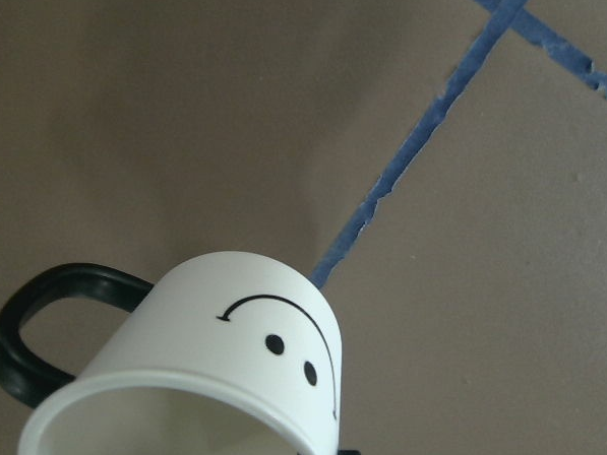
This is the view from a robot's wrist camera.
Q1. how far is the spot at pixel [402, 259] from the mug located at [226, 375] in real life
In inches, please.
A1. 6.0 inches

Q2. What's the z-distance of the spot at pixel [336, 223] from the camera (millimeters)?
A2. 251 millimeters

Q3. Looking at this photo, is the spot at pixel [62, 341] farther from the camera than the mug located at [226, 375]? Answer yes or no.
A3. Yes

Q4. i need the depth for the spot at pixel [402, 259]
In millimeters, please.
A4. 255 millimeters

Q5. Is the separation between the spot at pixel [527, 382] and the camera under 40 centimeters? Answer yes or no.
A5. Yes

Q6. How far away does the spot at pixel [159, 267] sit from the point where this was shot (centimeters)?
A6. 26.4 centimeters

